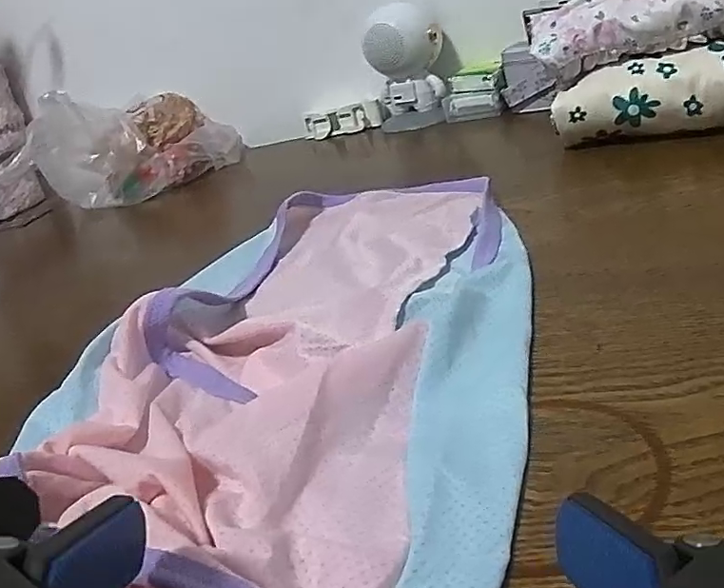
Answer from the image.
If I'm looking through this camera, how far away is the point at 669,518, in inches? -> 6.7
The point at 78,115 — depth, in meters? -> 0.730
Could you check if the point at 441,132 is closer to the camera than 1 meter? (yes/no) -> Yes.
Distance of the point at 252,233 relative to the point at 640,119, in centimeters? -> 28.7
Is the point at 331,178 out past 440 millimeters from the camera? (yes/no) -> Yes.
